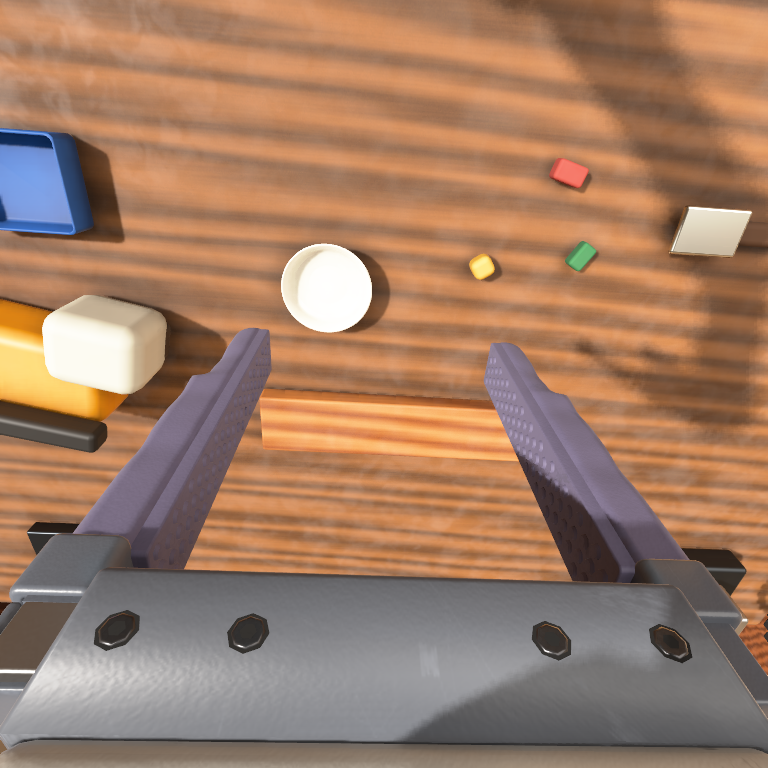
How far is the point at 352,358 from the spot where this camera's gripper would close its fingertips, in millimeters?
455

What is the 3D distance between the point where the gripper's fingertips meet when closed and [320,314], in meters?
0.425

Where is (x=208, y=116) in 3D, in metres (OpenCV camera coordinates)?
(-0.189, -0.287, 0.480)

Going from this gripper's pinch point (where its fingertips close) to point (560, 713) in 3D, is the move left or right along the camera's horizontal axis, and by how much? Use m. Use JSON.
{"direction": "right", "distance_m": 0.020}

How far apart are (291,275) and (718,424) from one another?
670 millimetres

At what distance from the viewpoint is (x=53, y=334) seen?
1.611 ft

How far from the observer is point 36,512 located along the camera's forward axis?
0.749 meters

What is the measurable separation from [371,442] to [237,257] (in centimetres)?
30.9

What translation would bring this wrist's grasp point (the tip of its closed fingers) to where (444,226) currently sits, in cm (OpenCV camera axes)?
(7.4, -17.9, 37.0)

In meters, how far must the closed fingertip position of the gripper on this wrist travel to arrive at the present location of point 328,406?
0.463

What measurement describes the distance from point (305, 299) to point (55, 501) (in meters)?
0.562

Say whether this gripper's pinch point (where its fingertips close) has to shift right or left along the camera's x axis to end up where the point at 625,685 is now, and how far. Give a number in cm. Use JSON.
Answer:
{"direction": "right", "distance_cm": 2.9}

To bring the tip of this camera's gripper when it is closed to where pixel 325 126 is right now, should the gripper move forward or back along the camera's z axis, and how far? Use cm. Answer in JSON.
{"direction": "forward", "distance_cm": 31.8}

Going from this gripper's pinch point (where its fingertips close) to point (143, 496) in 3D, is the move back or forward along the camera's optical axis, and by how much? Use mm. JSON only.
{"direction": "back", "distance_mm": 84}

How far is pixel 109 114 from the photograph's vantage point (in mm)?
477

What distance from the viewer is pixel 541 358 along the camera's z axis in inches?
24.62

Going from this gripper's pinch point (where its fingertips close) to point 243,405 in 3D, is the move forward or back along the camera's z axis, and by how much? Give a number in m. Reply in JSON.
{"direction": "back", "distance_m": 0.037}

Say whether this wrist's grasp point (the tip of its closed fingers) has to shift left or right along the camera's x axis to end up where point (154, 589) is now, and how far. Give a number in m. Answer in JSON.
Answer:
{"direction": "left", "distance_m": 0.028}

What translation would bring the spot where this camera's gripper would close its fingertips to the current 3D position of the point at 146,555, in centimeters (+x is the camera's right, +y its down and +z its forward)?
(-3.8, 3.9, -9.3)

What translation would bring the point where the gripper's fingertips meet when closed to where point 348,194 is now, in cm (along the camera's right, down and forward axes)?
(-4.0, -21.0, 35.1)
